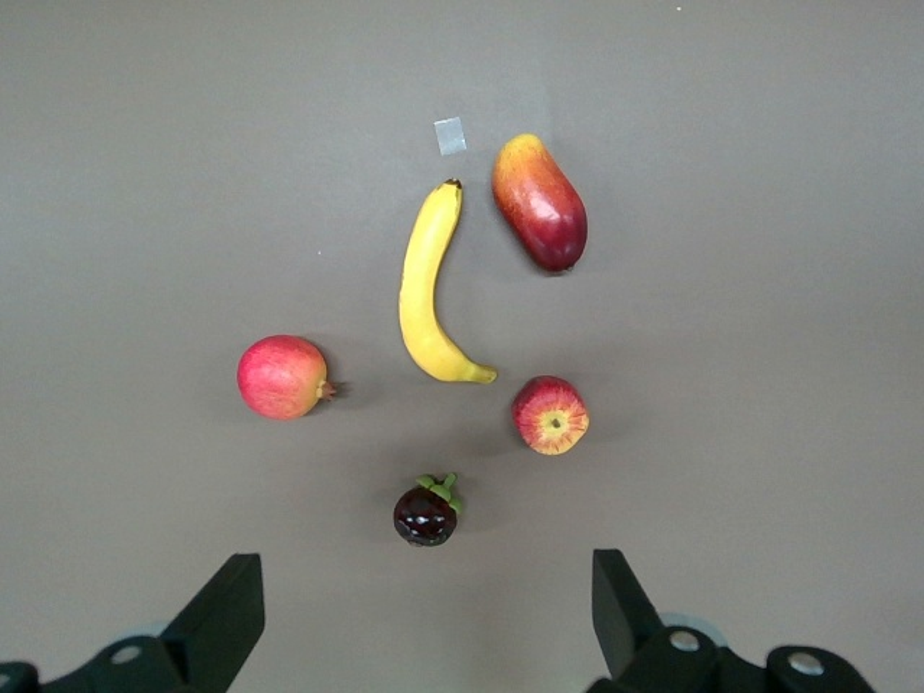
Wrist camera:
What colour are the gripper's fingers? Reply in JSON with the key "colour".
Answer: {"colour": "black"}
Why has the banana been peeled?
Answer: The banana hasn't been peeled; its skin is still on.
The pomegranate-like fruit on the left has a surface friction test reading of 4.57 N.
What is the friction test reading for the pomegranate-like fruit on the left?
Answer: Its friction test reading is 4.57 N.
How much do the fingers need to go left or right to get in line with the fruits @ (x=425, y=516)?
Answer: 2.9cm to the left
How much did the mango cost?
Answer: I can't tell the mango's price from the photo.
